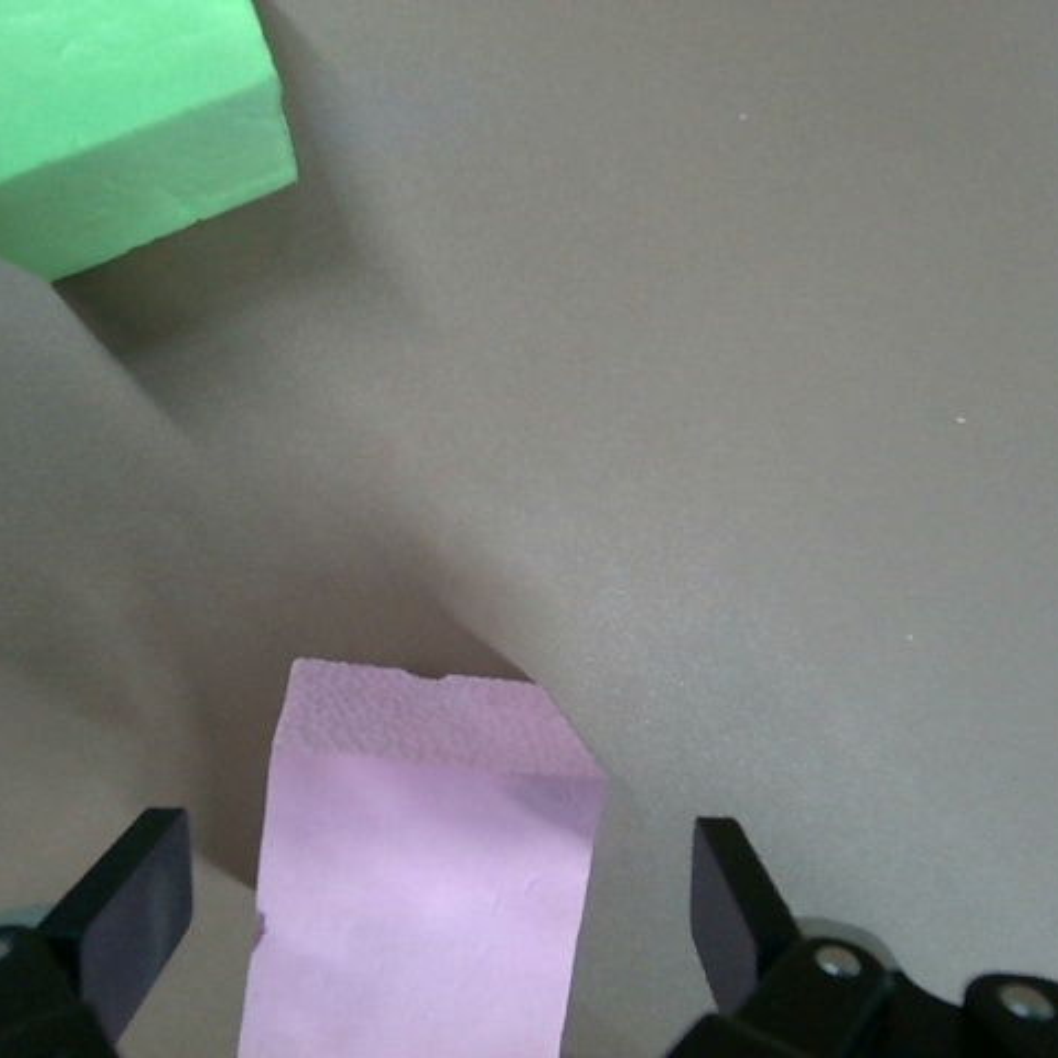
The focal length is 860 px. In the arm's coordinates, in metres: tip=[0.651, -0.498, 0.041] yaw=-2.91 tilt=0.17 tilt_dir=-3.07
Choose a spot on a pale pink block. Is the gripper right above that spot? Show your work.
Pale pink block: at (433, 814)
Spot straight below the gripper: (442, 861)
Offset right in the image ≈ -0.002 m
Offset up in the image ≈ 0.016 m
Image right, in the arm's axes = (cos(yaw), sin(yaw)) = (cos(-2.91), sin(-2.91)) = (-0.973, -0.230)
Image up, in the arm's axes = (-sin(yaw), cos(yaw)) = (0.230, -0.973)
Move = offset right * image right + offset up * image up = -0.002 * (-0.973, -0.230) + 0.016 * (0.230, -0.973) = (0.006, -0.015) m
Target = tip + move = (0.651, -0.498) + (0.006, -0.015) = (0.657, -0.513) m
Distance to move = sqrt(0.006^2 + (-0.015)^2) = 0.016 m
Lined up (within 0.02 m)? 0.016 < 0.02, so yes
